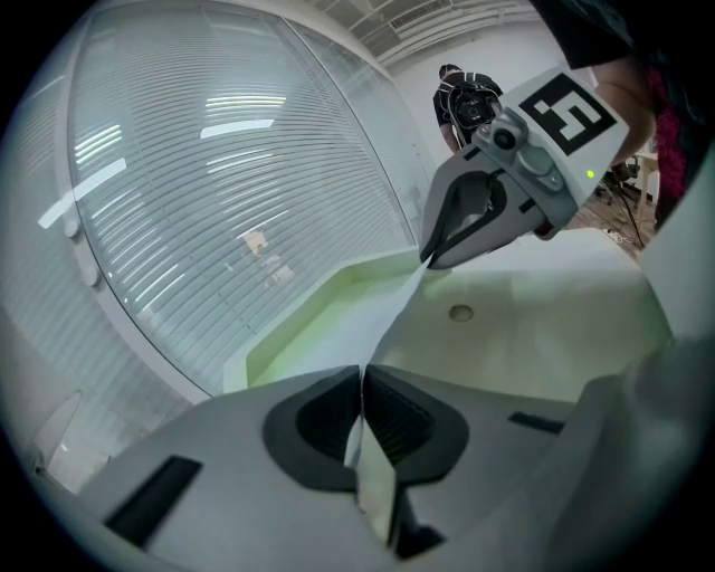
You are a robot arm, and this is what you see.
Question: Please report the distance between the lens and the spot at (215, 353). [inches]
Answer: About 9.8 inches.

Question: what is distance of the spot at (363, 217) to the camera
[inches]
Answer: The camera is 23.9 inches from the spot at (363, 217).

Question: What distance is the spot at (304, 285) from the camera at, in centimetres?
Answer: It's 41.2 centimetres away.

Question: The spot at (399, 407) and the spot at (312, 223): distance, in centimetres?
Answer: approx 45.5 centimetres

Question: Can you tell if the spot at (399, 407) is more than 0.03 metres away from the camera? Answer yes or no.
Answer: Yes

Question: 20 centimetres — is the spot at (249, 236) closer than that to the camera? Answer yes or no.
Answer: No

